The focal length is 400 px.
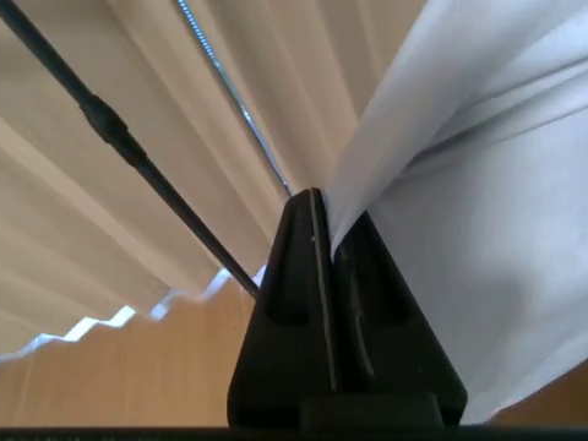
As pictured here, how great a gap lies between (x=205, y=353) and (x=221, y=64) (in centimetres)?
79.5

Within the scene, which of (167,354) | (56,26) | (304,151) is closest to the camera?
(56,26)

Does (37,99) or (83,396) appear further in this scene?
(83,396)

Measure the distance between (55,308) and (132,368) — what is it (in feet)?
0.953

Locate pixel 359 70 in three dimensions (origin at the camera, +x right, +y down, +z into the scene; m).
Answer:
(0.119, -0.273, 0.722)

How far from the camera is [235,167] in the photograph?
0.833m

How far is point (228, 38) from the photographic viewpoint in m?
0.622

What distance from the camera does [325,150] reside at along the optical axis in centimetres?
87.3

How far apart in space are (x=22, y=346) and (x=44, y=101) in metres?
1.023

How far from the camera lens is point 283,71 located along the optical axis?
0.694 m

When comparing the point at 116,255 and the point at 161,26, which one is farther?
the point at 116,255

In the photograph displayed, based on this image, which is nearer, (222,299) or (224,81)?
(224,81)

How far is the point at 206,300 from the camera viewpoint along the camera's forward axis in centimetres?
121.9

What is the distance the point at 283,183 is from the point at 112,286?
0.620 meters

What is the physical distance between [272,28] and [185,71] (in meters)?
0.158

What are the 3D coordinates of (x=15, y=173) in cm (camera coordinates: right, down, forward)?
(-54.8, -9.3, 77.6)

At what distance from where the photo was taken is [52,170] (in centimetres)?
78.9

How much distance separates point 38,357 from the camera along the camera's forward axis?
1351 millimetres

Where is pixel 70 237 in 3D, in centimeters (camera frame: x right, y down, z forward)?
(-53.7, 4.0, 95.2)

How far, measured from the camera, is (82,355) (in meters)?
1.286

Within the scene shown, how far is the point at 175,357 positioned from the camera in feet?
3.770

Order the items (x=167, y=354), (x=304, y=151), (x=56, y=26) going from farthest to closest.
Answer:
(x=167, y=354)
(x=304, y=151)
(x=56, y=26)

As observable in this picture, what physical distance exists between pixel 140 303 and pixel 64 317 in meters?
0.241
